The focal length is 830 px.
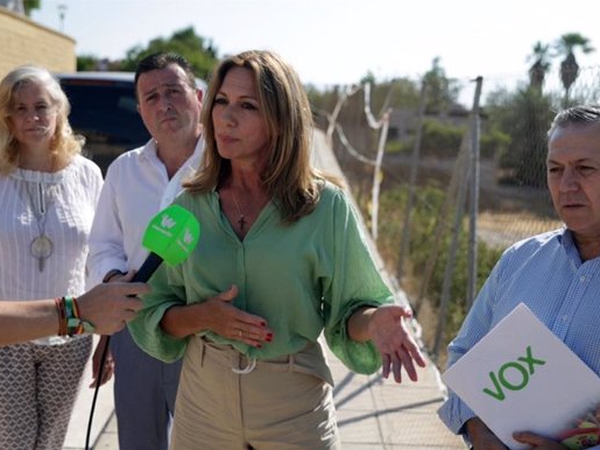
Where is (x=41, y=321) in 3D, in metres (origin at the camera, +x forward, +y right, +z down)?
(2.21, -0.69, 0.26)

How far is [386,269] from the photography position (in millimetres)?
9088

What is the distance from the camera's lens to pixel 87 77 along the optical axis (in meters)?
7.37

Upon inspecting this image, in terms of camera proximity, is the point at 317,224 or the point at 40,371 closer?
the point at 317,224

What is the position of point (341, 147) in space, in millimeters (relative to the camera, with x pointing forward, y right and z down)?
(15868, 799, -1478)

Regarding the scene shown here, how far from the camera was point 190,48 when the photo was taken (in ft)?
164

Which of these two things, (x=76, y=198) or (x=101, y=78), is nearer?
(x=76, y=198)

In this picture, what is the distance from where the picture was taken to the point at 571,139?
6.93 feet

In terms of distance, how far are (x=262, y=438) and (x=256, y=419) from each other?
62 mm

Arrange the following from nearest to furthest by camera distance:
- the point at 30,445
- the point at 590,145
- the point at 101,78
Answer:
the point at 590,145
the point at 30,445
the point at 101,78

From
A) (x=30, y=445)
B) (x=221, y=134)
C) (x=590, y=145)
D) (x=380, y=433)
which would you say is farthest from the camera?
(x=380, y=433)

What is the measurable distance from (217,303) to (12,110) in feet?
4.88

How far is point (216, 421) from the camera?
249 centimetres

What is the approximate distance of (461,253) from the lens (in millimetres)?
8975

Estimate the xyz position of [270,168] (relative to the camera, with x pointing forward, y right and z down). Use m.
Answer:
(2.49, -0.09, -0.17)

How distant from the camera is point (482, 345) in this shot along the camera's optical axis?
84.8 inches

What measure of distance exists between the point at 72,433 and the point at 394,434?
1.85m

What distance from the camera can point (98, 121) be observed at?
289 inches

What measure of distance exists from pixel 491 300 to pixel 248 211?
0.76 metres

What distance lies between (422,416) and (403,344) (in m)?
3.07

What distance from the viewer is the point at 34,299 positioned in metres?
3.23

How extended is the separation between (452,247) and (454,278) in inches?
97.8

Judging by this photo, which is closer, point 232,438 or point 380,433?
point 232,438
